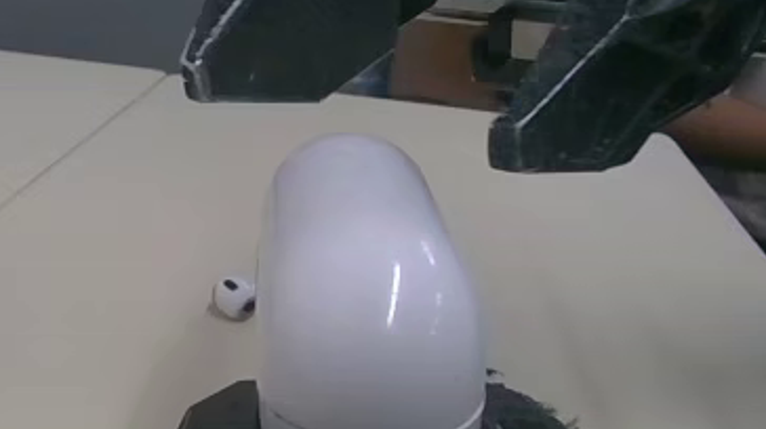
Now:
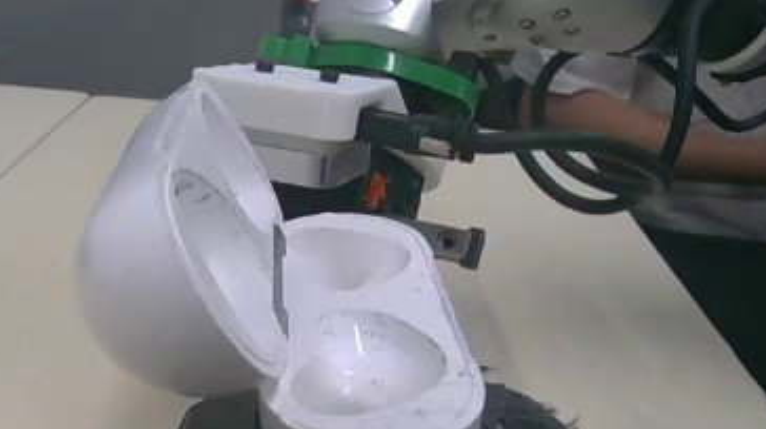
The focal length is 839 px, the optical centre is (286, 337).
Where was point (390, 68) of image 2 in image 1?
moved
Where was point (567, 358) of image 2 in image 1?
[651, 363]
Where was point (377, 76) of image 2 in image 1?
moved
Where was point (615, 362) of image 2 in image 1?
[703, 371]
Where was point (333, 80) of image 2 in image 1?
moved
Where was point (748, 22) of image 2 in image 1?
moved
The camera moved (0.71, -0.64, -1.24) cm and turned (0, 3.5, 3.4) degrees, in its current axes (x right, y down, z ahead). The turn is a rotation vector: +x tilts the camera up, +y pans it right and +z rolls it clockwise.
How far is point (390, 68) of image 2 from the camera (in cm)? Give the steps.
Match in image 1: it moved, so can't triangulate
Depth by eye ≈ 28.0 cm
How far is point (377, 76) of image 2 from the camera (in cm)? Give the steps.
Match in image 1: it moved, so can't triangulate
Depth by eye ≈ 27.8 cm
